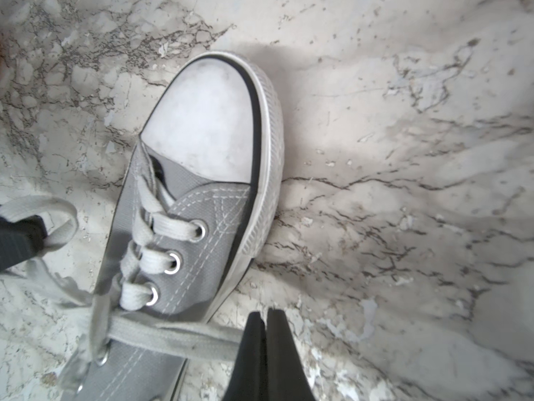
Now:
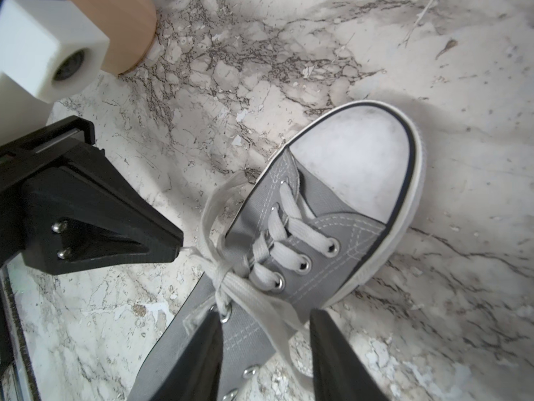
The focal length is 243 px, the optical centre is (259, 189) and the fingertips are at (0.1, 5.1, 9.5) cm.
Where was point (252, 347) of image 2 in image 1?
[138, 381]
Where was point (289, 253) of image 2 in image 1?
[154, 255]
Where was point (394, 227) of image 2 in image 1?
[260, 184]
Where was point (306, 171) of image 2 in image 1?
[156, 154]
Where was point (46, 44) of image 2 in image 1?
out of view
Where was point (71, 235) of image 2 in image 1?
out of view
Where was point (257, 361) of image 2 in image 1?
[151, 394]
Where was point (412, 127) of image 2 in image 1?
[247, 69]
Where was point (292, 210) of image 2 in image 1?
[151, 204]
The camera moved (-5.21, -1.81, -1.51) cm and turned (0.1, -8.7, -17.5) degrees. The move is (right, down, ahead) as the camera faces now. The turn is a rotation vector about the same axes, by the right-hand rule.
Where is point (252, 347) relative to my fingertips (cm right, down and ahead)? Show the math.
Same point in image 1: (138, 381)
Lens distortion: small
Corrected for the turn = (138, 381) rotated by (-0.1, 8.7, 17.5) degrees = (134, 331)
Parallax in x = 134 - 252 = -118 px
Pixels from centre = 134 - 259 = -125 px
Depth = (focal length * move right - pixels from centre * move ahead) / parallax = (243 * (-5.21) - (-125) * (-1.51)) / (-118) = (-1266.03 - 188.75) / (-118) = -1454.78 / (-118) = 12.3 cm
Right of the camera ~ -0.4 cm
Down from the camera ~ 7.5 cm
Offset = (right, down, depth) - fingertips = (-0.4, 7.5, 12.3) - (0.1, 5.1, 9.5) = (-0.5, 2.4, 2.8) cm
Between the fingers? no
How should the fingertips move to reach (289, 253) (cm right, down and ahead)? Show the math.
Same point in image 1: (154, 255)
Lens distortion: small
Corrected for the turn = (154, 255) rotated by (-0.1, 8.7, 17.5) degrees = (181, 224)
Parallax in x = 181 - 289 = -108 px
Pixels from centre = 181 - 259 = -78 px
Depth = (focal length * move right - pixels from centre * move ahead) / parallax = (243 * (-5.21) - (-78) * (-1.51)) / (-108) = (-1266.03 - 117.78) / (-108) = -1383.81 / (-108) = 12.8 cm
Right of the camera ~ 1.6 cm
Down from the camera ~ 3.2 cm
Offset = (right, down, depth) - fingertips = (1.6, 3.2, 12.8) - (0.1, 5.1, 9.5) = (1.5, -1.9, 3.3) cm
Between the fingers? no
